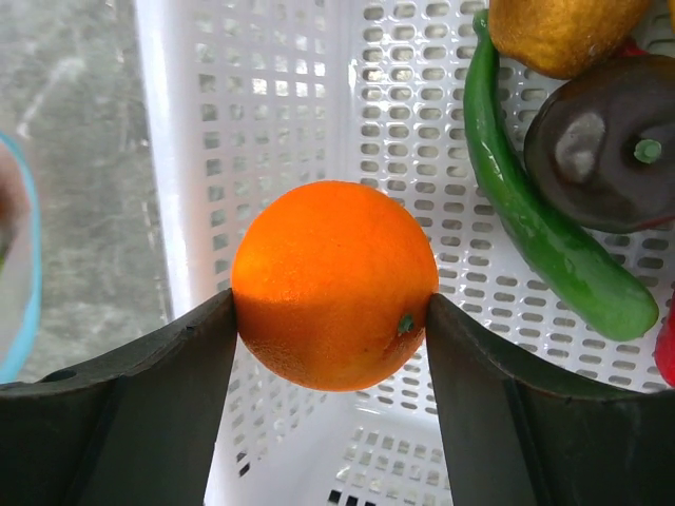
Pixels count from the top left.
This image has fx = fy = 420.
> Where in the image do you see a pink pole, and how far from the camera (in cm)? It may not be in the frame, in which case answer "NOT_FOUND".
NOT_FOUND
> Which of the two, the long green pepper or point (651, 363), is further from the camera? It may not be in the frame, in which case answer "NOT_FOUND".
Between the long green pepper and point (651, 363), the greater distance from the camera belongs to point (651, 363).
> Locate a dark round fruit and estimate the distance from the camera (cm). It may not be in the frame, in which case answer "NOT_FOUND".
(606, 142), 13.8 cm
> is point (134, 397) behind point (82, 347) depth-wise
no
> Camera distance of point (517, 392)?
Point (517, 392) is at a depth of 6.7 cm.
